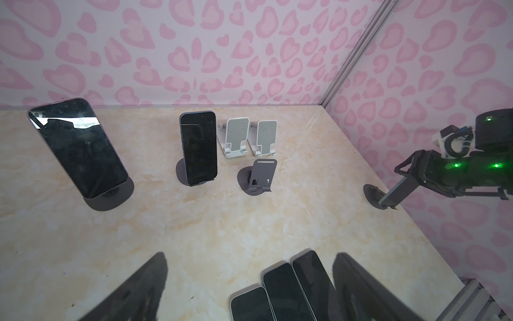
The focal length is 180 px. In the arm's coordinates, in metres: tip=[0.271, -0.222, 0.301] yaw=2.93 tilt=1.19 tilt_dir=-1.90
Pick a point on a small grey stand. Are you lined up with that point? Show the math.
Small grey stand: at (259, 175)
Going straight down, the gripper lands at: (199, 306)
Gap right in the picture: about 0.093 m
Gap up in the picture: about 0.227 m
Picture right, in the arm's axes = (cos(yaw), sin(yaw)) = (cos(2.93), sin(2.93)) = (-0.978, 0.210)
Picture up, in the arm's axes = (-sin(yaw), cos(yaw)) = (-0.210, -0.978)
Move = gap right * picture right + gap up * picture up = 0.093 * (-0.978, 0.210) + 0.227 * (-0.210, -0.978) = (-0.139, -0.202) m
Target = tip + move = (0.271, -0.222) + (-0.139, -0.202) = (0.132, -0.424) m
Distance to move = sqrt((-0.139)^2 + (-0.202)^2) = 0.245 m
Lined up (within 0.02 m)? 0.245 >= 0.02, so no
